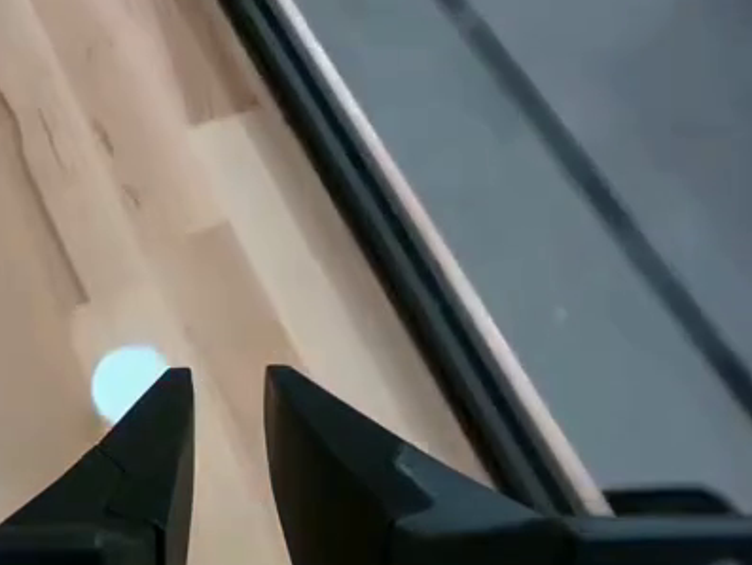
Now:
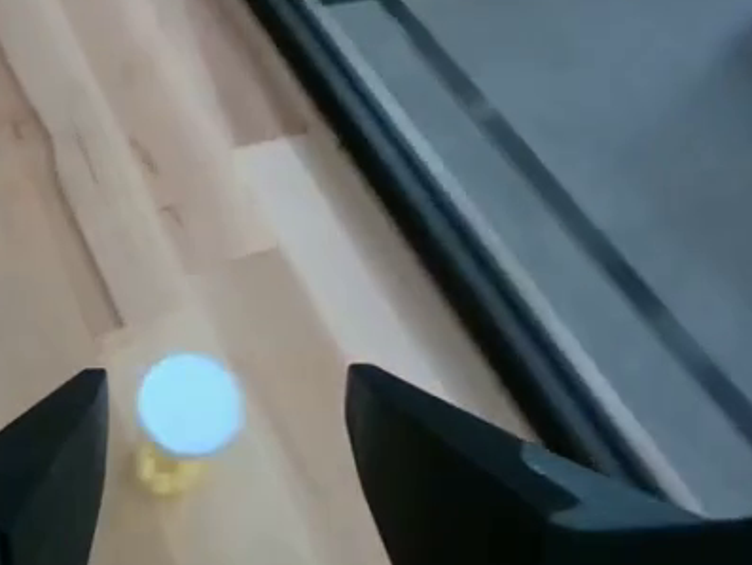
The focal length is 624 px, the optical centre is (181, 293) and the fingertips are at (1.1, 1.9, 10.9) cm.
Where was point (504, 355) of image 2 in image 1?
[421, 323]
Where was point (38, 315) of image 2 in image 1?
[13, 294]
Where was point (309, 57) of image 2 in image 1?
[261, 35]
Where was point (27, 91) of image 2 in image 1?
out of view
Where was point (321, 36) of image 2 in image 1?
[273, 14]
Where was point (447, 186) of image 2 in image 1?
[378, 157]
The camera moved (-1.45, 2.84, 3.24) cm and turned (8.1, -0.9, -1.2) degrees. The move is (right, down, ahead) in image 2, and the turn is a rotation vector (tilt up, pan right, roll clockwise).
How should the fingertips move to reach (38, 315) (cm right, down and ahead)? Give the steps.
Same point in image 1: (13, 294)
Lens distortion: small
Without the rotation = (13, 294) rotated by (-8.1, 0.9, 1.2) degrees = (21, 379)
Shift in y = 379 - 315 = 64 px
Pixels from centre = 379 - 293 = 86 px
Depth = (focal length * move down - pixels from centre * move ahead) / shift = (624 * 2.84 - 86 * 3.24) / 64 = (1772.16 - 278.64) / 64 = 1493.52 / 64 = 23.3 cm
Right of the camera = (x - centre x) * depth / focal length = (38 - 181) * 23.3 / 624 = -5.3 cm
Down from the camera = (y - centre y) * depth / focal length = (315 - 293) * 23.3 / 624 = 0.8 cm
Offset = (right, down, depth) - fingertips = (-5.3, 0.8, 23.3) - (1.1, 1.9, 10.9) = (-6.4, -1.1, 12.4) cm
If I closed now, would that point be between the fingertips? no
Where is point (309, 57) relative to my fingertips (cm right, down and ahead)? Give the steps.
Same point in image 1: (261, 35)
Lens distortion: small
Without the rotation = (261, 35) rotated by (-8.1, 0.9, 1.2) degrees = (271, 134)
Shift in y = 134 - 57 = 77 px
Pixels from centre = 134 - 293 = -159 px
Depth = (focal length * move down - pixels from centre * move ahead) / shift = (624 * 2.84 - (-159) * 3.24) / 77 = (1772.16 - (-515.16)) / 77 = 2287.32 / 77 = 29.7 cm
Right of the camera = (x - centre x) * depth / focal length = (309 - 181) * 29.7 / 624 = 6.1 cm
Down from the camera = (y - centre y) * depth / focal length = (57 - 293) * 29.7 / 624 = -11.2 cm
Offset = (right, down, depth) - fingertips = (6.1, -11.2, 29.7) - (1.1, 1.9, 10.9) = (5.0, -13.1, 18.8) cm
If I closed now, would that point be between the fingertips? no
